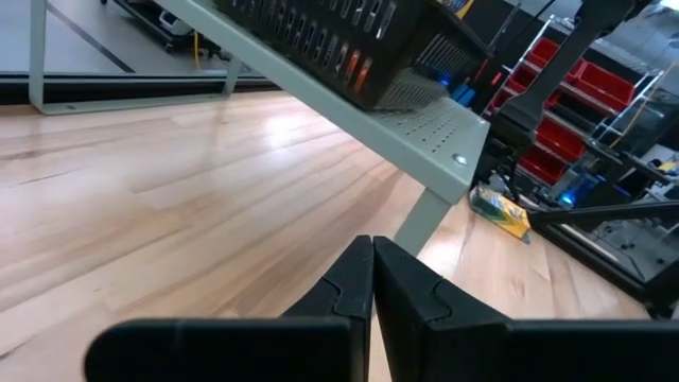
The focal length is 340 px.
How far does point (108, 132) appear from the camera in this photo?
1.011 ft

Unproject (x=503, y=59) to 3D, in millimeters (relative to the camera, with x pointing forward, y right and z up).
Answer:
(3621, 1710, 1426)

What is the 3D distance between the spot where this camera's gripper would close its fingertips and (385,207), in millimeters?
335

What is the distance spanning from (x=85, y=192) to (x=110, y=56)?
2422 millimetres

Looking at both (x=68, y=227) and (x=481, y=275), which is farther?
(x=481, y=275)

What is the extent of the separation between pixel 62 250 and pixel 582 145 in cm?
424.8

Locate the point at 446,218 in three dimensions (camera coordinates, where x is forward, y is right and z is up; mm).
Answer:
(500, 151, -35)

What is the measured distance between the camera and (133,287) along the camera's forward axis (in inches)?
8.11

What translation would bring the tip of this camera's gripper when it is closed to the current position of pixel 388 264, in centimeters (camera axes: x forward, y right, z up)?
(-2.8, 0.1, 0.2)

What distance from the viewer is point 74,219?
0.224 meters

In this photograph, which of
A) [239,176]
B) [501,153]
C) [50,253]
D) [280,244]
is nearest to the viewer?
[50,253]

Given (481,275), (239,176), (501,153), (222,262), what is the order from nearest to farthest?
(222,262), (239,176), (481,275), (501,153)

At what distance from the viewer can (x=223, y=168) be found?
13.68 inches

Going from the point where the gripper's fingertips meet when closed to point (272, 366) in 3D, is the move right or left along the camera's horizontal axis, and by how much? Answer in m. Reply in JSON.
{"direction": "left", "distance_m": 0.017}

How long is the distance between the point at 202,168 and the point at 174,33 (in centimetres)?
281.1

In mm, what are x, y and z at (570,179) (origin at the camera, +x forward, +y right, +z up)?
(3560, 2382, 150)

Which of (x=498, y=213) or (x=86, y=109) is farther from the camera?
(x=498, y=213)

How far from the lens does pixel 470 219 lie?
539 mm

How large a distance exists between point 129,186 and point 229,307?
131 millimetres

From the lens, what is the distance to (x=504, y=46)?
359.0cm

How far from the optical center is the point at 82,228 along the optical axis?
22.1 centimetres

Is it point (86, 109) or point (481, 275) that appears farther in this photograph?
point (481, 275)

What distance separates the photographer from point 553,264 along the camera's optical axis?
0.546m

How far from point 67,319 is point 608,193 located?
408.7cm

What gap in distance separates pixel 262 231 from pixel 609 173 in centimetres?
407.2

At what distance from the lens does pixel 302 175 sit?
41.0 cm

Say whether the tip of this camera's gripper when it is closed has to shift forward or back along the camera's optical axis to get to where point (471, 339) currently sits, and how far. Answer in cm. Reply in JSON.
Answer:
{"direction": "back", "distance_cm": 6.9}
